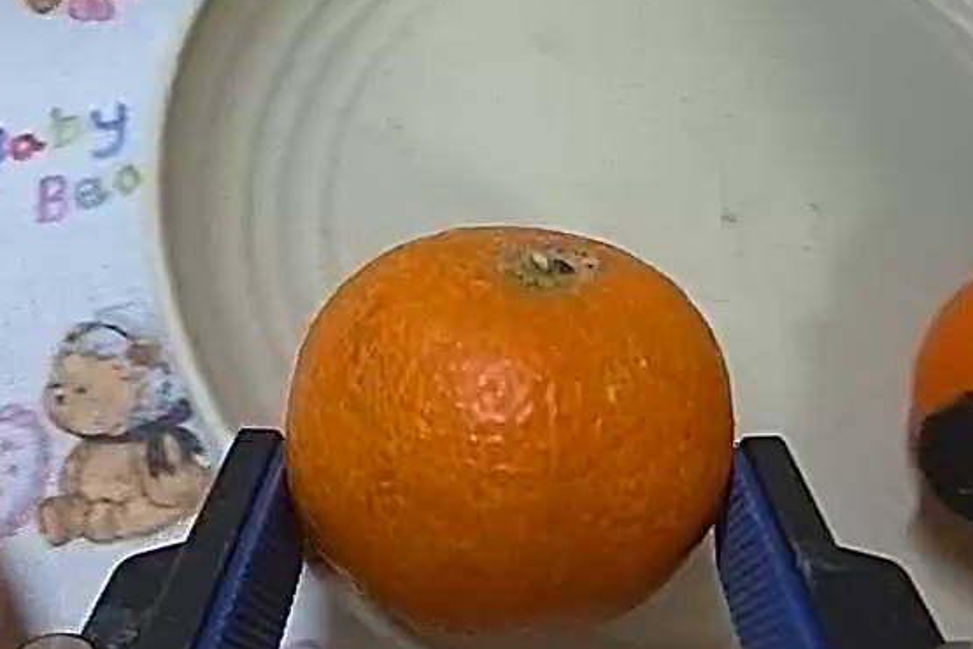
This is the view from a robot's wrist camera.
Input: closer one? the plate at [684, 27] / the large orange at [509, 406]
Output: large orange
Input: Let's figure out how wide the large orange at [509, 406] is. Give it in cm. Leave out the unit.
Output: 4.5
